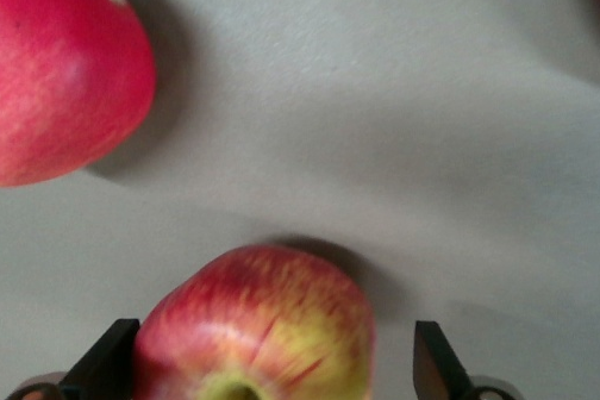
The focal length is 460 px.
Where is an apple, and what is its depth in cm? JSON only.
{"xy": [252, 354], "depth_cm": 11.7}
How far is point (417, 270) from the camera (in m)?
0.169
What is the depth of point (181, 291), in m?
0.132
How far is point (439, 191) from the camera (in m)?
0.163
